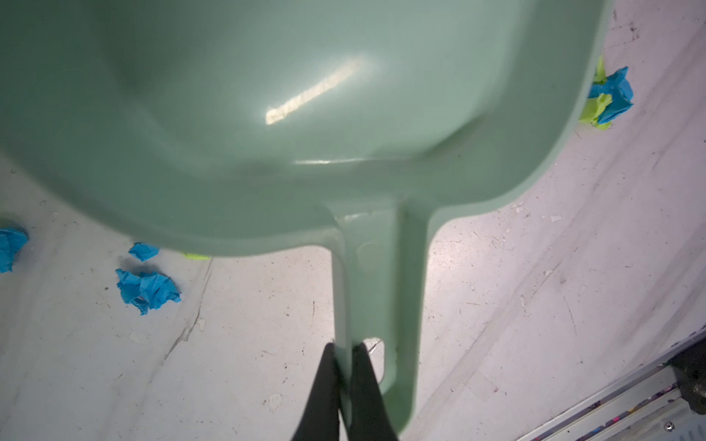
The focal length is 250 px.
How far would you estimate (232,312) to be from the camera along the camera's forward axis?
0.210 metres

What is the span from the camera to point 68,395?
212mm

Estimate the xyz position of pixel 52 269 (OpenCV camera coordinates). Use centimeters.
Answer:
(-22.9, 3.8, 19.3)

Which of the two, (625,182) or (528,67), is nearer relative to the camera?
(528,67)

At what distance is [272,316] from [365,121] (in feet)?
0.605

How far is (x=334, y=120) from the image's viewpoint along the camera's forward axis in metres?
0.079

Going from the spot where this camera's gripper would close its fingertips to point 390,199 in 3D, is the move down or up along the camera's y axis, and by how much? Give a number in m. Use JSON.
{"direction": "up", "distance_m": 0.056}

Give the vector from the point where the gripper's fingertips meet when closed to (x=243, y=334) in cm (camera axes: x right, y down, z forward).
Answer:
(-8.8, 4.3, 12.0)

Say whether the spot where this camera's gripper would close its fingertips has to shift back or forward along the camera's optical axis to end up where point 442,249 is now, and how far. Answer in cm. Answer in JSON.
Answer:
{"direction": "forward", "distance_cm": 12.0}

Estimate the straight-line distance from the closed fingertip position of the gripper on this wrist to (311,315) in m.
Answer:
0.128

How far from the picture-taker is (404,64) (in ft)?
0.257

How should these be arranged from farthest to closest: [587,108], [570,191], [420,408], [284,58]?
[420,408] > [570,191] > [587,108] > [284,58]

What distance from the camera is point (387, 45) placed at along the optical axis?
0.244 ft

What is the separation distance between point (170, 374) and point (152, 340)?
3.2cm

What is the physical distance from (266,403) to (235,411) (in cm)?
2.9

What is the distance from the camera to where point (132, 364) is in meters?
0.211

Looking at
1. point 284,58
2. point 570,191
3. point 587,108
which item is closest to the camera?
point 284,58

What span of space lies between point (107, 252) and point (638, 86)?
44.7 centimetres

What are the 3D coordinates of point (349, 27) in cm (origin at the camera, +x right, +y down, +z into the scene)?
(0.1, -4.9, 6.9)

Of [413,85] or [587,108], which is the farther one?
[587,108]

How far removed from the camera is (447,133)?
91mm

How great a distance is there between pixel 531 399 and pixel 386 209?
0.302 m

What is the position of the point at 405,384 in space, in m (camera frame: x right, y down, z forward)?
(0.021, 0.056, 0.089)

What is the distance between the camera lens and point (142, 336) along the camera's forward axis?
0.208 m

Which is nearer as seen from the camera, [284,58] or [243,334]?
[284,58]

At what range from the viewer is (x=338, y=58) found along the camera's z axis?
0.234ft

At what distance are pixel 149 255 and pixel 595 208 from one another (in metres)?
0.375
